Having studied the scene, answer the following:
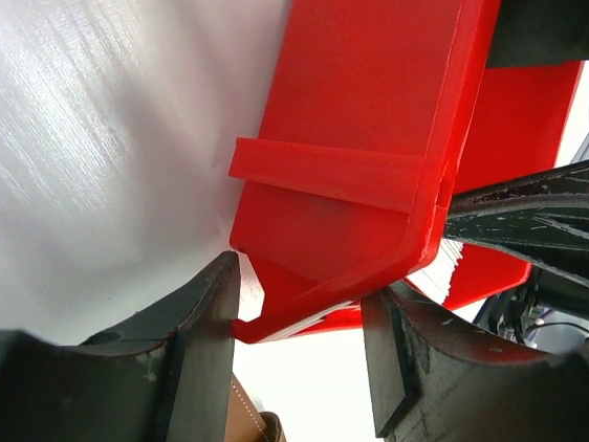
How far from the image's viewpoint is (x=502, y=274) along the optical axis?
18.9cm

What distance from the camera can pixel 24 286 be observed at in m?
0.113

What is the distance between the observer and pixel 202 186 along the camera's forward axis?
0.145 meters

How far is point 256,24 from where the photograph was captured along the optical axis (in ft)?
0.480

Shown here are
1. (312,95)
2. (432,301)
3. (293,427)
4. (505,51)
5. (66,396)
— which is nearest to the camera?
(66,396)

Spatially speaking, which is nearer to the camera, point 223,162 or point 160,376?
point 160,376

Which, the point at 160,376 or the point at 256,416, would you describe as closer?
the point at 160,376

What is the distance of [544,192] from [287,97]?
0.085 m

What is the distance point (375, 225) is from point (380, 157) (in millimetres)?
18

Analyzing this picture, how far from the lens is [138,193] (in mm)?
130

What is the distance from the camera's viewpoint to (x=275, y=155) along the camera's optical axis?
0.130m

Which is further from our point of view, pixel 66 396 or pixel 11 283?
pixel 11 283

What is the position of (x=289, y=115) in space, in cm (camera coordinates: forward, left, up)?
(13.9, 0.2, 3.6)

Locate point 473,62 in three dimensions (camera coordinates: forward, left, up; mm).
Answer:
(98, -44, 39)

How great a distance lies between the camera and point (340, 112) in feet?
0.398

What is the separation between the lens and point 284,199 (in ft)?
0.435

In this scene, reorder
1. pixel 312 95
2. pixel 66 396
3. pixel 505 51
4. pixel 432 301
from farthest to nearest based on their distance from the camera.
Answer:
pixel 505 51
pixel 312 95
pixel 432 301
pixel 66 396

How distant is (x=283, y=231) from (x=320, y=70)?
0.054 meters

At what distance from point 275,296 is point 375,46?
0.262 feet

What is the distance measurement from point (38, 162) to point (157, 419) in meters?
0.079

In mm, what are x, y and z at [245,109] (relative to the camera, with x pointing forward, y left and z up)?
(151, 18, 41)

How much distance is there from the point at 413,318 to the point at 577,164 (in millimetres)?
63

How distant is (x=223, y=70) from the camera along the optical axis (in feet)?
0.463
